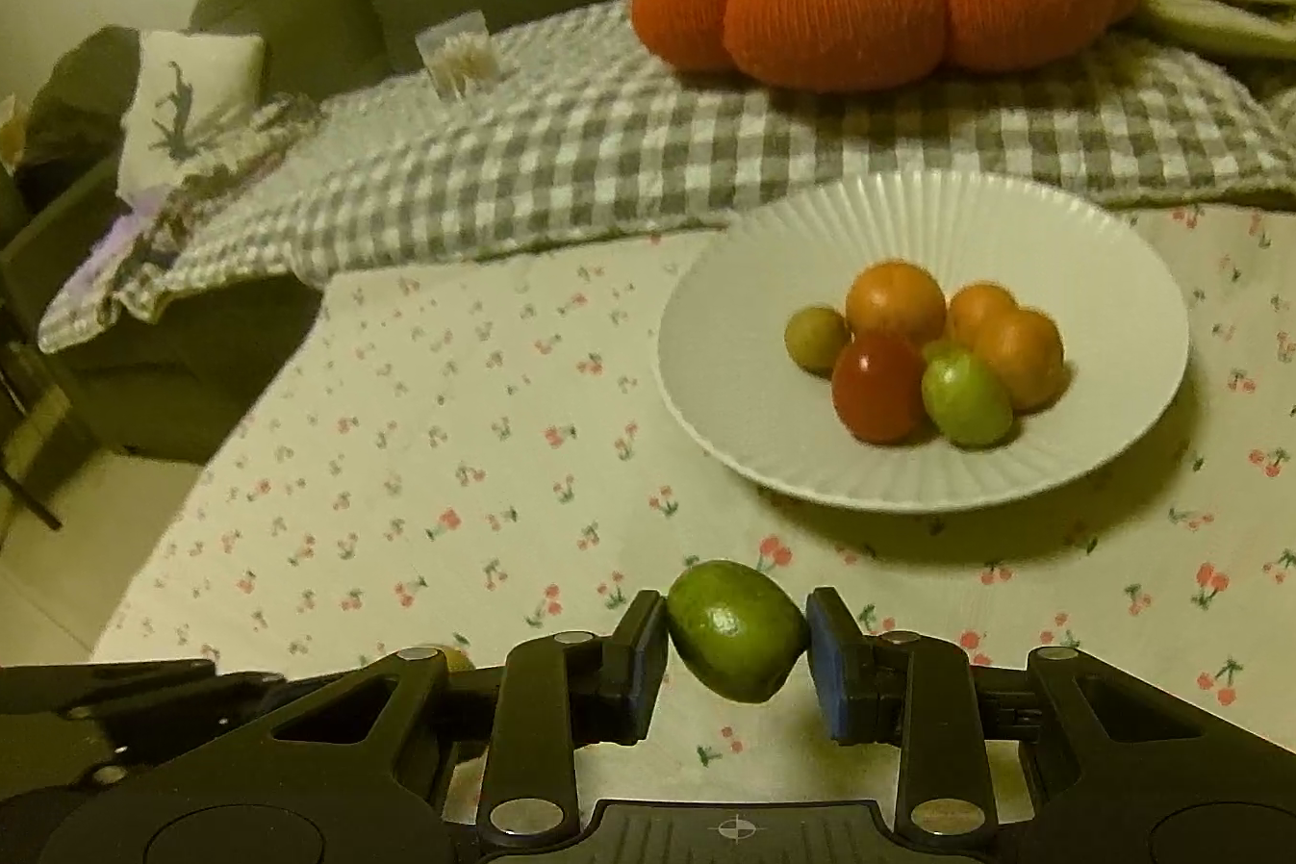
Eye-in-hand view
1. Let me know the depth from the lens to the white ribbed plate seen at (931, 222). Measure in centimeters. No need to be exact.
Roughly 33 centimeters
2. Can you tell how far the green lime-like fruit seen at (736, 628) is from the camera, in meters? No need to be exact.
Roughly 0.13 meters
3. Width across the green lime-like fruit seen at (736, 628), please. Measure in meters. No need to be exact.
Roughly 0.03 meters
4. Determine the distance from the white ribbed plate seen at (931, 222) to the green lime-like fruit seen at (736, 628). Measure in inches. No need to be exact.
Roughly 10 inches
